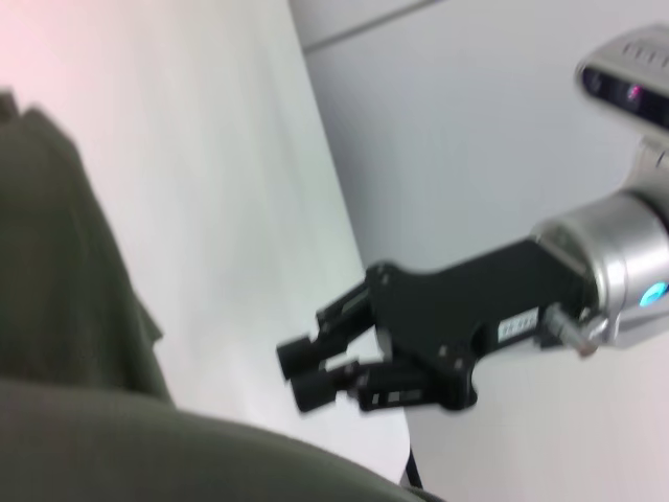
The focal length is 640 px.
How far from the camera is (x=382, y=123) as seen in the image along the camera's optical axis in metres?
0.685

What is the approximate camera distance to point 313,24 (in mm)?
680

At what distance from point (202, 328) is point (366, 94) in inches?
15.63

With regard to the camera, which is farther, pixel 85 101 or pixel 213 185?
pixel 213 185

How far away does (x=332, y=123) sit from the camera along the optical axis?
699 millimetres

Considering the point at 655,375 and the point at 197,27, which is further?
the point at 655,375

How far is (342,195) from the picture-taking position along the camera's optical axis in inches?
27.45

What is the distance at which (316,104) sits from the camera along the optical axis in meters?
0.653

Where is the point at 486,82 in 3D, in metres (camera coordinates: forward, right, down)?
(0.644, 0.160, -0.174)

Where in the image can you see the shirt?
(63, 315)

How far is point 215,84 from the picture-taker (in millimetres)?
456

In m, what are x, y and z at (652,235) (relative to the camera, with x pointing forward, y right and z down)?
(0.301, 0.152, -0.009)

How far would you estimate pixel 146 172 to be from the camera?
354 millimetres

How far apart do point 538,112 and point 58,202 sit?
0.500m

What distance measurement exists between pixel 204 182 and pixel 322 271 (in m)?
0.181

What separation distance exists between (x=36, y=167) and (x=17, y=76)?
4.5cm

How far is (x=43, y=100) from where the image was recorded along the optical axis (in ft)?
0.960

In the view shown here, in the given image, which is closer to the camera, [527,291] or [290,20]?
[527,291]
